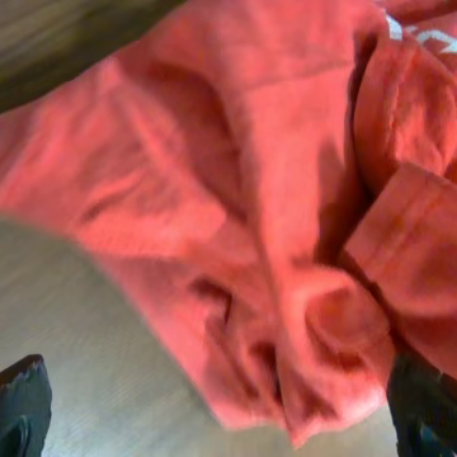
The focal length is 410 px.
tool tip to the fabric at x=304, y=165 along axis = 7 cm.
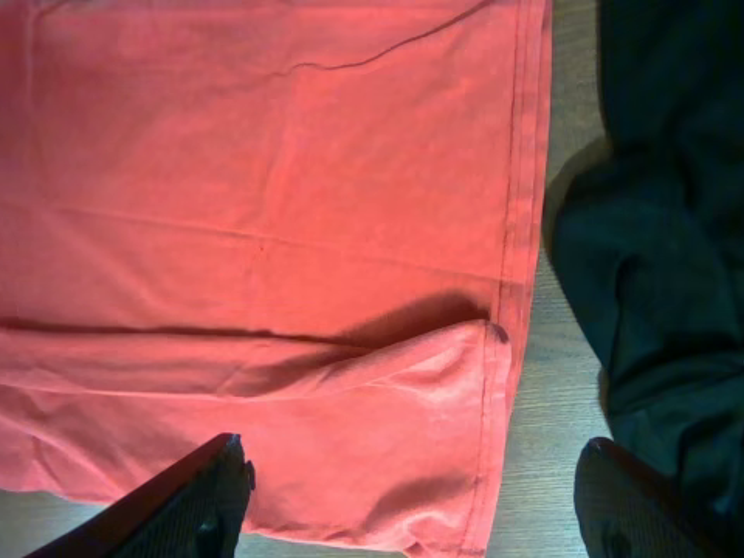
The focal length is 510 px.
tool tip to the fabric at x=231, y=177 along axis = 25 cm.
